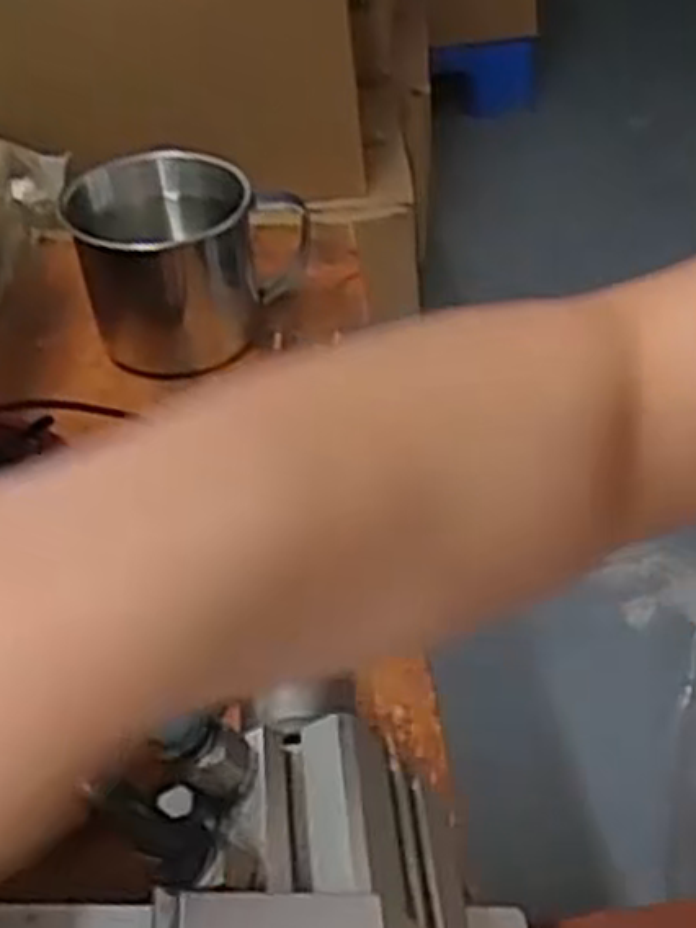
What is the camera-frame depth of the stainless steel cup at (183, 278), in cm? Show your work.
Opposite edges: (59, 215), (309, 215)
True size across the view ≈ 10.5 cm
Apparent size = 309 - 59 = 250 px
Focal length ≈ 1180 px
Distance from the camera = focal length · true size / apparent size = 1180 · 10.5 / 250 = 49.6 cm
